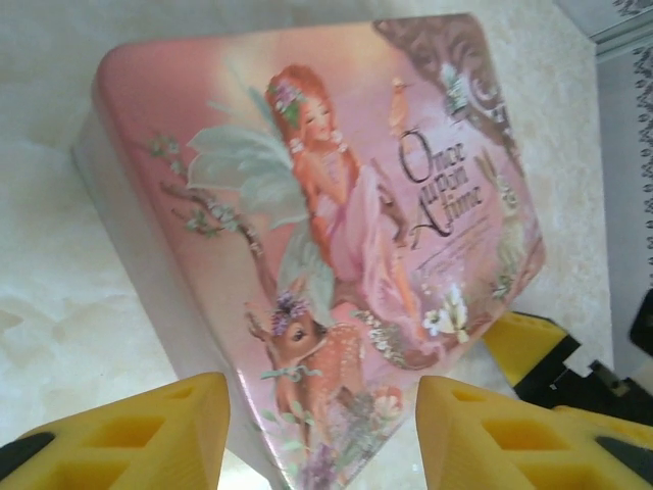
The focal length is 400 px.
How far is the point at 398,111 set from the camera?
0.20 meters

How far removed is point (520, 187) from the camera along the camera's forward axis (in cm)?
27.4

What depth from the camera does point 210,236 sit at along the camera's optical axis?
13.4 cm

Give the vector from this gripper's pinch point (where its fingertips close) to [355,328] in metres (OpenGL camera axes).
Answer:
(0.014, 0.000, -0.078)

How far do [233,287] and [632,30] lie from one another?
0.85m

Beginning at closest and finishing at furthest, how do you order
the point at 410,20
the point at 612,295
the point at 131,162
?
1. the point at 131,162
2. the point at 410,20
3. the point at 612,295

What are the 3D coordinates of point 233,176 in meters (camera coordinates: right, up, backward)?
(-0.030, 0.025, -0.141)

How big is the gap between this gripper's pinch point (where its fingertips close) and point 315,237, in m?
0.08

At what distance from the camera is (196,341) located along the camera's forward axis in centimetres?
14.8

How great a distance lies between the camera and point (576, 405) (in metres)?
0.28

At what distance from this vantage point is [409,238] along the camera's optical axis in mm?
199

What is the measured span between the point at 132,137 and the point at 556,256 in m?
0.53

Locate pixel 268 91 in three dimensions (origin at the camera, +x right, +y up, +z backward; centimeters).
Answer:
(-1.9, 6.0, -15.3)

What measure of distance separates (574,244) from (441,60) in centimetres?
43.8

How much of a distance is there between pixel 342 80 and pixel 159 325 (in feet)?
0.46

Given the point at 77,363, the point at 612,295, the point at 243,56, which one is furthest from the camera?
the point at 612,295

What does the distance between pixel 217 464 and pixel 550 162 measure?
560mm

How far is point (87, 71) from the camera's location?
19.1cm

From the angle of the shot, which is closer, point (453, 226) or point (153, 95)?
point (153, 95)

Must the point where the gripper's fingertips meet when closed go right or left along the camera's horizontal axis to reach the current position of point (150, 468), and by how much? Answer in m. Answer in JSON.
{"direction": "left", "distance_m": 0.025}

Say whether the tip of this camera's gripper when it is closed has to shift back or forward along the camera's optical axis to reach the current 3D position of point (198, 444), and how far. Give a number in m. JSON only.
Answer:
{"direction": "back", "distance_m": 0.021}

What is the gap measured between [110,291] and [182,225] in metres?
0.09

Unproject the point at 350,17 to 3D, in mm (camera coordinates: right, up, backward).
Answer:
(24, 177, -307)

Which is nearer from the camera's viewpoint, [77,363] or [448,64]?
[77,363]

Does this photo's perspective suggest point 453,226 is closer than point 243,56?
No

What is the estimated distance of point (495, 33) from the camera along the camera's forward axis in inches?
17.77

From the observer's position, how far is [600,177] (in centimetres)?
63.3
